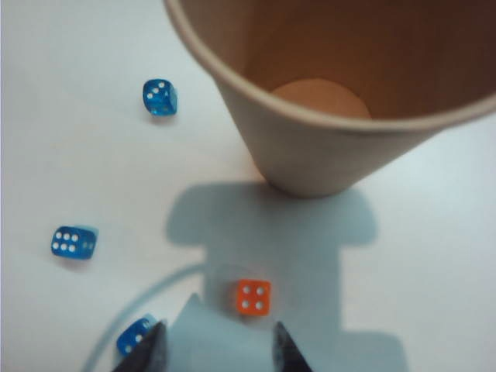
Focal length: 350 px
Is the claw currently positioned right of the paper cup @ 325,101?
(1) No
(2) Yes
1
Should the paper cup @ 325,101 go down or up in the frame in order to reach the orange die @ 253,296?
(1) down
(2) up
1
